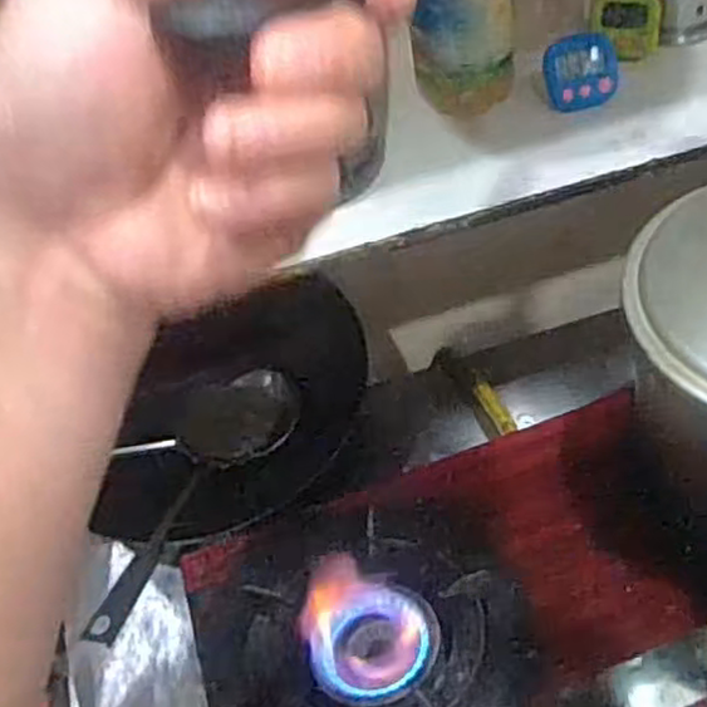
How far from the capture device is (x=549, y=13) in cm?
85.1

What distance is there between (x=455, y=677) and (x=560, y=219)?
71.5 centimetres

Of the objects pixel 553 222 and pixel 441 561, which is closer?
pixel 441 561

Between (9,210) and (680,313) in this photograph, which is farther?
(680,313)

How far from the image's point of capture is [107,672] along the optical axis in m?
0.863

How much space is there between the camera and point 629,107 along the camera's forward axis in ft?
2.694

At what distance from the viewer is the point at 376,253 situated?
46.94 inches

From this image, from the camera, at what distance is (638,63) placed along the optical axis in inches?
34.14

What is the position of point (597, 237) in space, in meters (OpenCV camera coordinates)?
(0.350, -0.167, 1.213)

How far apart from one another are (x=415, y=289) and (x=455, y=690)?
63.1 cm

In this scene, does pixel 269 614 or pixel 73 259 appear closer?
pixel 73 259

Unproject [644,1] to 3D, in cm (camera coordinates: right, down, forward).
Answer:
(28.1, -33.7, 82.4)

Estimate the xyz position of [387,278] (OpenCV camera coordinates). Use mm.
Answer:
(53, -100, 1202)

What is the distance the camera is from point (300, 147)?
0.234 m

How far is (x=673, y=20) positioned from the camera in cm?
85.6

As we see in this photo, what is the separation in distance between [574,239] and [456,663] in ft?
2.278

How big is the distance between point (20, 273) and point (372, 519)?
2.014ft

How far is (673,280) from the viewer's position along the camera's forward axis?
0.639 m

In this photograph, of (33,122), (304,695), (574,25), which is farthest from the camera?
(574,25)

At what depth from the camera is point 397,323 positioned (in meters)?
1.211

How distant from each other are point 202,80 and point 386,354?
98.6 centimetres

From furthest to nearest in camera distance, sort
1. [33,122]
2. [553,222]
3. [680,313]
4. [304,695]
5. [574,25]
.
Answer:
[553,222]
[574,25]
[304,695]
[680,313]
[33,122]

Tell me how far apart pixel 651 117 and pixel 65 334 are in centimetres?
69.0
